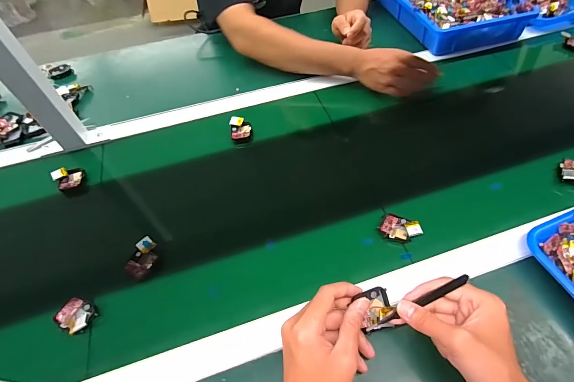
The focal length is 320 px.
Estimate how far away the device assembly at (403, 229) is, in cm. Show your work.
Opposite edges: (381, 221), (423, 233)
Actual span parallel to the image plane ≈ 6.2 cm
Span in the image = √((423 − 381)² + (233 − 221)²) = 44 px
Distance = focal length × actual span ÷ span in the image = 320 × 6.2 ÷ 44 = 45.1 cm
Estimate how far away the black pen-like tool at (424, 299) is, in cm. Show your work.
Opposite edges: (379, 323), (468, 277)
Actual span parallel to the image plane ≈ 10.6 cm
Span in the image = √((468 − 379)² + (323 − 277)²) = 100 px
Distance = focal length × actual span ÷ span in the image = 320 × 10.6 ÷ 100 = 33.9 cm
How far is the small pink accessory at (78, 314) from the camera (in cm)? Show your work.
Opposite edges: (88, 301), (62, 329)
Actual span parallel to the image plane ≈ 4.7 cm
Span in the image = √((88 − 62)² + (329 − 301)²) = 38 px
Distance = focal length × actual span ÷ span in the image = 320 × 4.7 ÷ 38 = 39.6 cm
